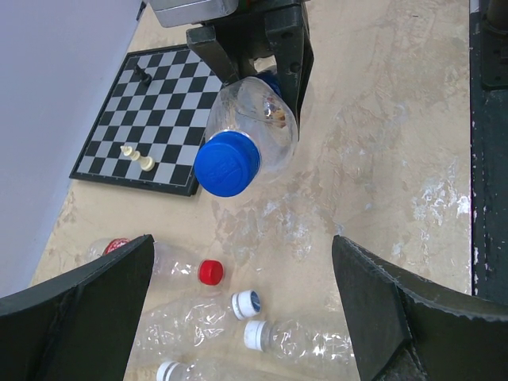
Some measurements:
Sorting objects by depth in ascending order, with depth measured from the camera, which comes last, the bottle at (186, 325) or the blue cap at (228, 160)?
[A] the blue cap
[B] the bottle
B
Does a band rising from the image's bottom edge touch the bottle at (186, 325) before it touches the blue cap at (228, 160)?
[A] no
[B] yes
B
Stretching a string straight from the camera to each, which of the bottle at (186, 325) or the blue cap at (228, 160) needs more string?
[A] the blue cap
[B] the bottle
B
